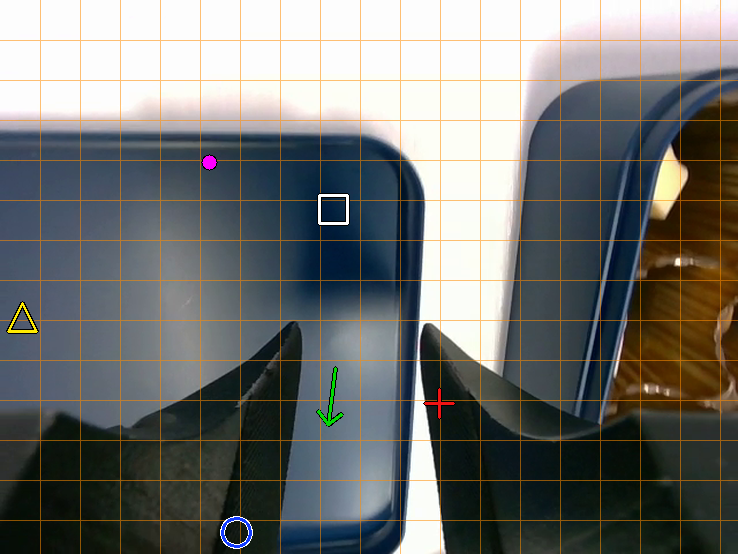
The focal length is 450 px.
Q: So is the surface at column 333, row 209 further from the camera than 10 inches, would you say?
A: No.
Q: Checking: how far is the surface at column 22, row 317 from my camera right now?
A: Around 6.2 inches.
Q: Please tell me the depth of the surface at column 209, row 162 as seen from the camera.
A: Around 5.7 inches.
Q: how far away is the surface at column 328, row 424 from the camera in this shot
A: Around 7.4 inches.
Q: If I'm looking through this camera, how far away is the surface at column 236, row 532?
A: Around 3.0 inches.
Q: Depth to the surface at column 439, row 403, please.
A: Around 4.4 inches.
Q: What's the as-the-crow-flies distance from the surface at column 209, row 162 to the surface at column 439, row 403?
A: Around 4.1 inches.
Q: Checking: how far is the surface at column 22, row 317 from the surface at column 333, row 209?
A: Around 4.6 inches.
